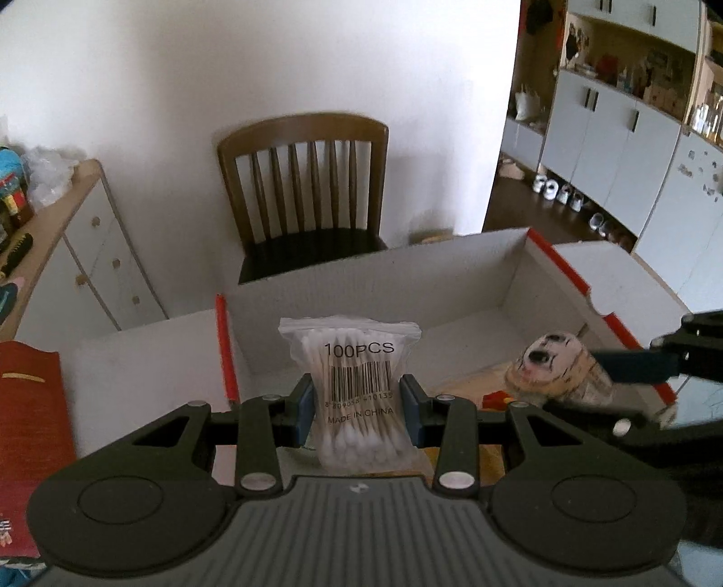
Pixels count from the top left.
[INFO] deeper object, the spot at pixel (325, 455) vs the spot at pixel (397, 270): spot at pixel (397, 270)
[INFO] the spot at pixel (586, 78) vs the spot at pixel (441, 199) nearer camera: spot at pixel (441, 199)
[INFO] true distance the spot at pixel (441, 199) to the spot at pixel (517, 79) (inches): 82.0
